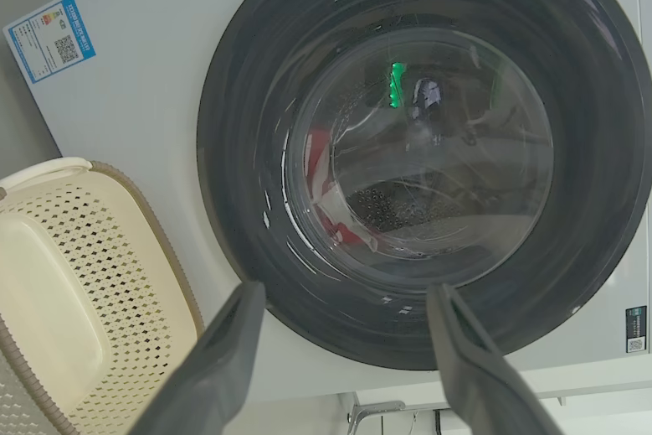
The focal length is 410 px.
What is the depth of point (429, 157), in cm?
52.0
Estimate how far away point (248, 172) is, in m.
0.464
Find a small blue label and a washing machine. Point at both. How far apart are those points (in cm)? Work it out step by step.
Small blue label: pixel (52, 40), depth: about 45.5 cm
Washing machine: pixel (402, 111), depth: about 50.3 cm
Difference in the image plane: about 41.3 cm
Depth difference = 50.3 - 45.5 = 4.8 cm
Total distance = sqrt(difference in the image plane^2 + depth difference^2) = sqrt(41.3^2 + 4.8^2) = 41.6 cm
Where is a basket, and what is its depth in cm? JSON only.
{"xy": [44, 292], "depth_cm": 51.0}
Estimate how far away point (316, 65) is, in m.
0.449
